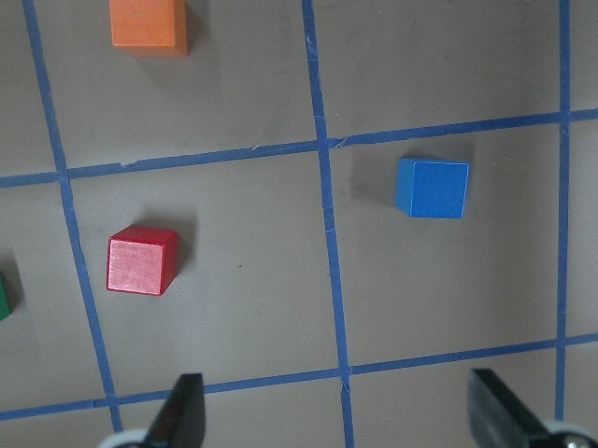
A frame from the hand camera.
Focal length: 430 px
**What's the actual width across the red block near (x=142, y=252)? (Unit: centimeters) Reply in plain English.**
A grasp on the red block near (x=142, y=252) requires a jaw opening of about 6.3 cm.

**Hey, how wide's the blue block near (x=431, y=186)? (Unit: centimeters) Reply in plain English.**
For the blue block near (x=431, y=186), the width is 6.3 cm.

**What is the distance between the blue block near (x=431, y=186) and the red block near (x=142, y=252), measured point to point? (Unit: centimeters) Reply in plain English.**
Going straight from the blue block near (x=431, y=186) to the red block near (x=142, y=252) covers 25.4 cm.

**Tell me how far into the scene the red block near (x=142, y=252) sits, measured from the camera. (Unit: centimeters) Reply in plain English.**
The camera sees the red block near (x=142, y=252) at a depth of 37.2 cm.

**What's the range from the camera to the blue block near (x=431, y=186)? (Unit: centimeters) Reply in plain English.**
Seen from the camera, the blue block near (x=431, y=186) lies at a depth of 37.4 cm.

